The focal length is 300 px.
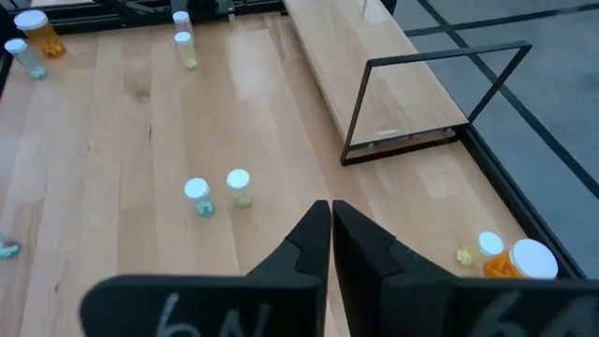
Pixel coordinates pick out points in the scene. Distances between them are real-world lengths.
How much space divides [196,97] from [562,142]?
6.254 ft

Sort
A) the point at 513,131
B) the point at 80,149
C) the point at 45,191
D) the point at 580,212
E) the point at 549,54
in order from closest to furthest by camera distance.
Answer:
the point at 45,191 < the point at 80,149 < the point at 580,212 < the point at 513,131 < the point at 549,54

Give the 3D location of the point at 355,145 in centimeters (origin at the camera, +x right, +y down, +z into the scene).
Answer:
(7.8, -2.8, 42.4)

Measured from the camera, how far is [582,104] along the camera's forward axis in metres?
1.76

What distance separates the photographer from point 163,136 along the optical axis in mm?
469

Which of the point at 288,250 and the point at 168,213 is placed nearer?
the point at 288,250

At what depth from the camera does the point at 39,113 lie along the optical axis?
1.571ft

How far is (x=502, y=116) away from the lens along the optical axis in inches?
65.63

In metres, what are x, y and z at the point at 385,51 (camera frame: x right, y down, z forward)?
(0.153, -0.204, 0.540)

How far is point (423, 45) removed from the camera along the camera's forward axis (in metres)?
1.99

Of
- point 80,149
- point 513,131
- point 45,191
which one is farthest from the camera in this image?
point 513,131

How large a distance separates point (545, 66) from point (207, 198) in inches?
95.12

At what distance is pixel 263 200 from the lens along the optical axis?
419mm

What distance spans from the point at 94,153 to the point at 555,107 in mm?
2231

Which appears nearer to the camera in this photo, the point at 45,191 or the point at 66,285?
the point at 66,285

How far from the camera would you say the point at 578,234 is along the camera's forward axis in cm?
130.5

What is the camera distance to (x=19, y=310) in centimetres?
32.9

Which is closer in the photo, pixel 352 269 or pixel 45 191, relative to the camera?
pixel 352 269

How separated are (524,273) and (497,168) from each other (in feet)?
0.58

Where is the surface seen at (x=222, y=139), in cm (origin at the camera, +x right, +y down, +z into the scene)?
(-12.1, -4.0, 47.1)

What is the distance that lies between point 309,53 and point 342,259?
0.49 metres

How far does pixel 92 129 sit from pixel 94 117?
0.083ft

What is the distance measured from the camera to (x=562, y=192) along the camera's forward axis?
4.656 feet
